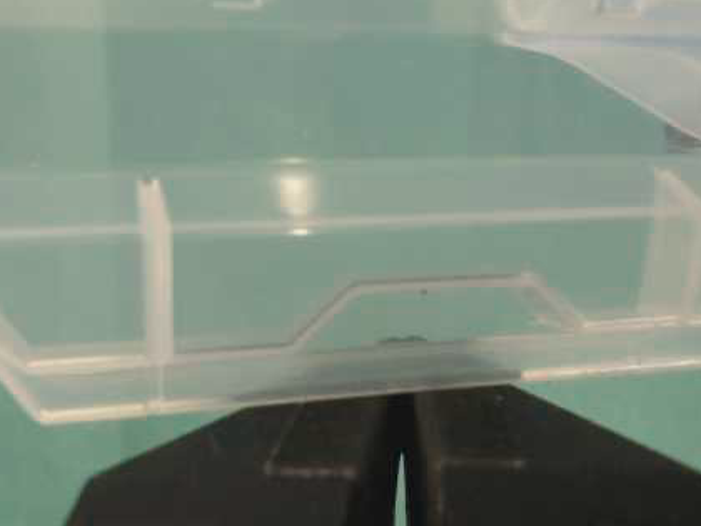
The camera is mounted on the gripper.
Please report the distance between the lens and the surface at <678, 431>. 40.8 cm
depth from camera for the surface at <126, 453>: 37.6 cm
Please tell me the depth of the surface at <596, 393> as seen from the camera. 39.8 cm
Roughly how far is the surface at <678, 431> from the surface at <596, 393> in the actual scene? 3.9 cm
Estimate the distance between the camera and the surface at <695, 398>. 40.4 cm
